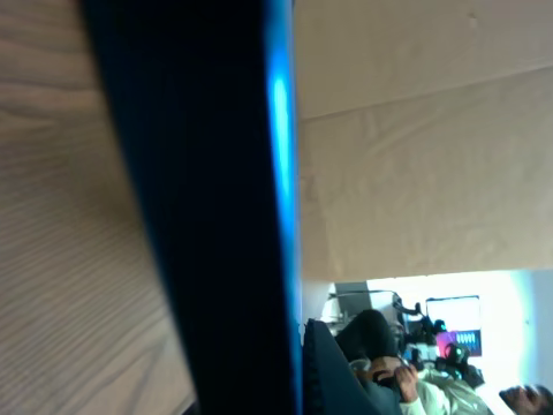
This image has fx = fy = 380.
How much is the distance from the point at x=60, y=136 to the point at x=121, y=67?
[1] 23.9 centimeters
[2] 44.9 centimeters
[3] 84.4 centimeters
[1]
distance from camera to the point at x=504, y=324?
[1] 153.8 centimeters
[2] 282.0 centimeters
[2]
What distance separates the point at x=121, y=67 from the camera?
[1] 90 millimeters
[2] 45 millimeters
[2]
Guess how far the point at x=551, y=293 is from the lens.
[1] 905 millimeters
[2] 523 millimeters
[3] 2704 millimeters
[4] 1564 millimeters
[3]
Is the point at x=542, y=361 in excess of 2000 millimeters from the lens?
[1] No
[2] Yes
[2]
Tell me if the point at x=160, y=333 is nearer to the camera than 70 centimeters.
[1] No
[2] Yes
[2]
